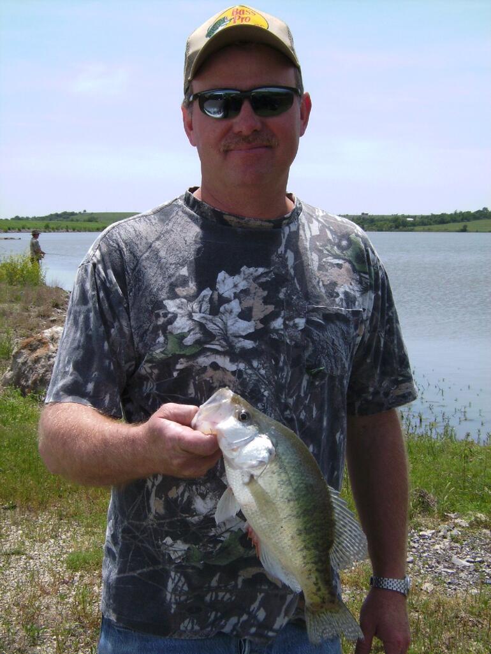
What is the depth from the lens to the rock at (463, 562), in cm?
600.0
